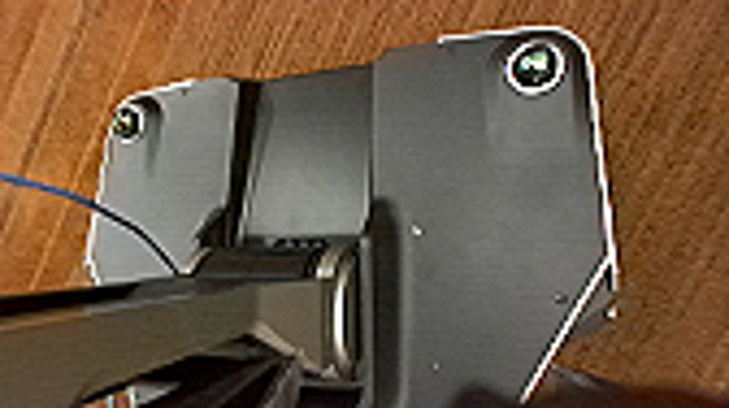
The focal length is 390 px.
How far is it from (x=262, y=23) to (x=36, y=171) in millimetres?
725

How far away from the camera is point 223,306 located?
9.11 inches

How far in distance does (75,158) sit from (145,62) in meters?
0.302

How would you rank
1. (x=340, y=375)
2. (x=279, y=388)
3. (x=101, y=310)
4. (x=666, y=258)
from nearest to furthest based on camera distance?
(x=279, y=388) → (x=101, y=310) → (x=340, y=375) → (x=666, y=258)

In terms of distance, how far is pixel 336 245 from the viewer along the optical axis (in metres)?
0.377

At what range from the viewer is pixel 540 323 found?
14.42 inches

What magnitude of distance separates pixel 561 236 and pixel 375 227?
0.183 m

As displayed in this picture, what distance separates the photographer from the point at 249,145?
0.530 metres

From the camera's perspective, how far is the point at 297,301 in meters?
0.306

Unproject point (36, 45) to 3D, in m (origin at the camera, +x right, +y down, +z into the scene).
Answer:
(-0.873, -0.425, 1.043)

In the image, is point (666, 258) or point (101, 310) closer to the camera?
point (101, 310)

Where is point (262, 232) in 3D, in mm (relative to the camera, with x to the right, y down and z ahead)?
(-129, 36, 501)

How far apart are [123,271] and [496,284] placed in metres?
0.485

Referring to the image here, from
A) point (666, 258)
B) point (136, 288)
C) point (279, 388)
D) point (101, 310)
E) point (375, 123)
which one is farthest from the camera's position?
point (666, 258)

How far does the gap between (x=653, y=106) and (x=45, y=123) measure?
4.405 ft

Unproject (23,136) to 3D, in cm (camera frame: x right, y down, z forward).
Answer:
(-90.4, -18.0, 104.0)

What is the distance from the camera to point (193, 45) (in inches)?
34.37

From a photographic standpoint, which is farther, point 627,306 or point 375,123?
point 627,306

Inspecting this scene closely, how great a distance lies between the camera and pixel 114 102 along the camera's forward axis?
943 millimetres

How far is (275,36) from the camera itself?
2.667ft

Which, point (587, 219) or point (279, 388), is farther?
point (587, 219)

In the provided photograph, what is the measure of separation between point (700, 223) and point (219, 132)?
704mm

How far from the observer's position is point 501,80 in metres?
0.414
